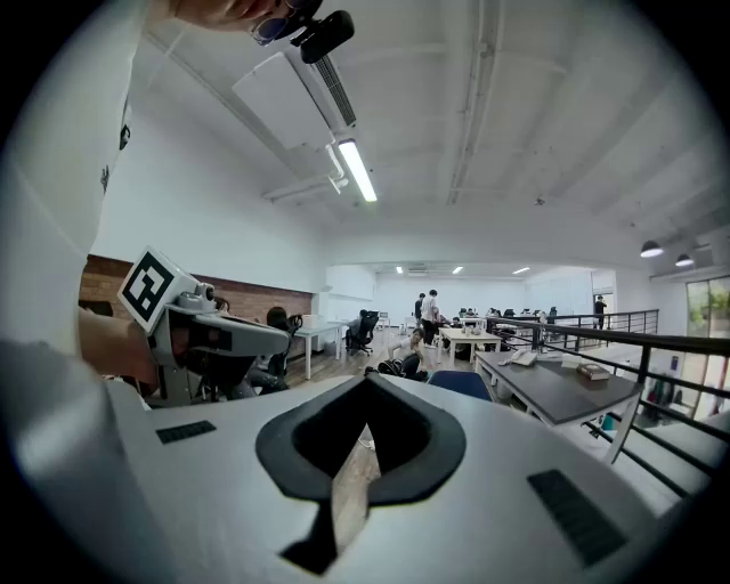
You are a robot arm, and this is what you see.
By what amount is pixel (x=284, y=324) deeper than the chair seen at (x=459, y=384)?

Something like 0.79 m.

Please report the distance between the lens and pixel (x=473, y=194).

About 2.99 m from the camera.

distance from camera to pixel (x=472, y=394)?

0.82 m or so.

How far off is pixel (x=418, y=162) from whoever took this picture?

I'd estimate 2.33 m.

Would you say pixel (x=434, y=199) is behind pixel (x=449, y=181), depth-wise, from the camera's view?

Yes

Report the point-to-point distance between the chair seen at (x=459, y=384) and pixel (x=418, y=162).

3.01 m

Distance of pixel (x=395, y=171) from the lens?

I'd estimate 2.58 m.

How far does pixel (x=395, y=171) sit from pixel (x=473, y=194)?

Straight line: 1.81 m.

